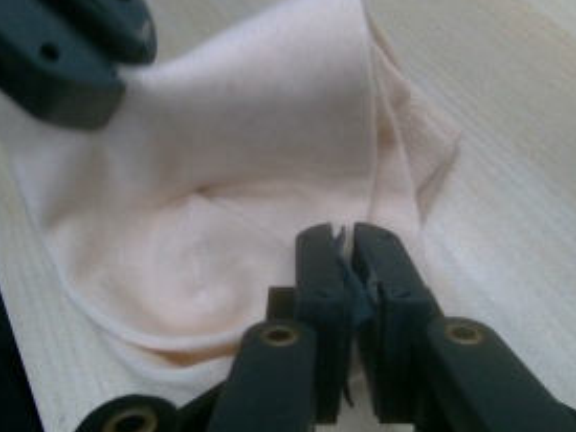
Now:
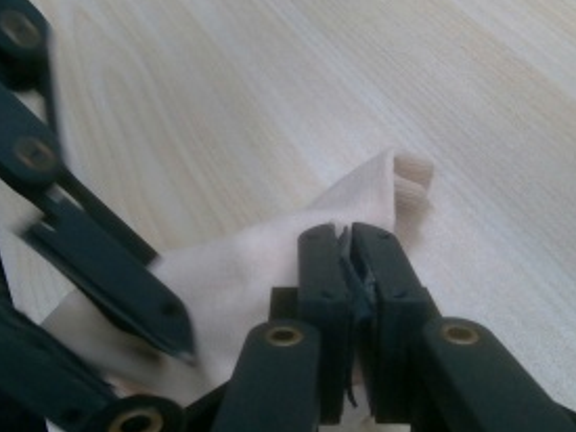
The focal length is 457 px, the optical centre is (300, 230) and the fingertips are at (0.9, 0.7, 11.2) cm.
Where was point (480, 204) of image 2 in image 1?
[504, 164]
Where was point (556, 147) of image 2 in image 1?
out of view
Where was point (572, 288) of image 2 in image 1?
out of view
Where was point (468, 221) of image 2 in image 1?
[492, 182]
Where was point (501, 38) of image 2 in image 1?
out of view
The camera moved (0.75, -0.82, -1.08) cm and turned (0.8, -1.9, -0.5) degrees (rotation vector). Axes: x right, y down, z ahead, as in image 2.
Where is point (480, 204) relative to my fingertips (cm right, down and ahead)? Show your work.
In image 1: (504, 164)
Lens distortion: small
Corrected for the turn = (504, 164) rotated by (-0.8, 1.9, 0.5) degrees = (523, 171)
Parallax in x = 523 − 480 = 43 px
Pixels from centre = 523 − 300 = 223 px
Depth = (focal length × move right − pixels from centre × move ahead) ÷ parallax = (457 × 0.75 − 223 × (-1.08)) ÷ 43 = (342.75 − (-240.84)) ÷ 43 = 583.59 ÷ 43 = 13.6 cm
Right of the camera = (x − centre x) × depth ÷ focal length = (480 − 300) × 13.6 ÷ 457 = 5.4 cm
Down from the camera = (y − centre y) × depth ÷ focal length = (204 − 230) × 13.6 ÷ 457 = -0.8 cm
Offset = (right, down, depth) − fingertips = (5.4, -0.8, 13.6) − (0.9, 0.7, 11.2) = (4.5, -1.5, 2.4) cm
Between the fingers? no
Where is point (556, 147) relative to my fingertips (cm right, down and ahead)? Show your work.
In image 1: out of view, so can't triangulate
Estimated depth ≈ 13.9 cm
Right of the camera = (x − centre x) × depth ÷ focal length = (556 − 300) × 13.9 ÷ 457 = 7.8 cm
Down from the camera = (y − centre y) × depth ÷ focal length = (147 − 230) × 13.9 ÷ 457 = -2.5 cm
Offset = (right, down, depth) − fingertips = (7.8, -2.5, 13.9) − (0.9, 0.7, 11.2) = (6.9, -3.2, 2.7) cm
Between the fingers? no
